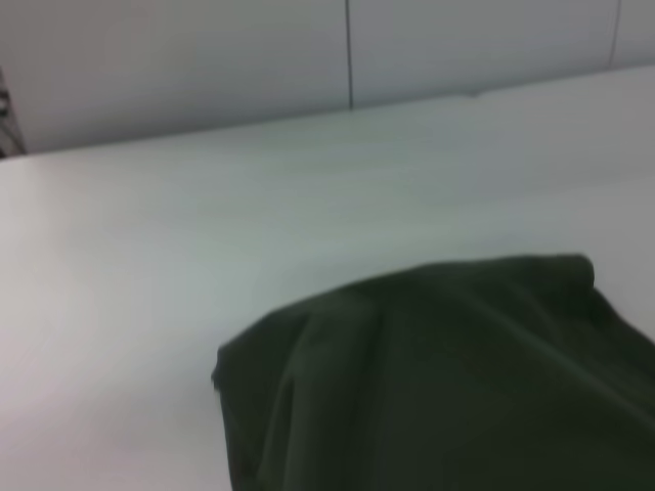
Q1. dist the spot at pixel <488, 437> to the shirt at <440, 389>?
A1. 3.7 centimetres

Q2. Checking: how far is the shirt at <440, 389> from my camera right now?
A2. 32.3 centimetres

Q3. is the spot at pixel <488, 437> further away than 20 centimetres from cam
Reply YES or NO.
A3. YES

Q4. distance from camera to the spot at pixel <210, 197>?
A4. 57.3 centimetres

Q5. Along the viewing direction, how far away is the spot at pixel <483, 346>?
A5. 34.8 centimetres

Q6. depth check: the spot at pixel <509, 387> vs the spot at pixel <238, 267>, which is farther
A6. the spot at pixel <238, 267>

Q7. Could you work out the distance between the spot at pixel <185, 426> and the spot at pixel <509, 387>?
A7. 16.8 centimetres

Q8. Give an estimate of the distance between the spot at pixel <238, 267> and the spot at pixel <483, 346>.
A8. 19.4 centimetres

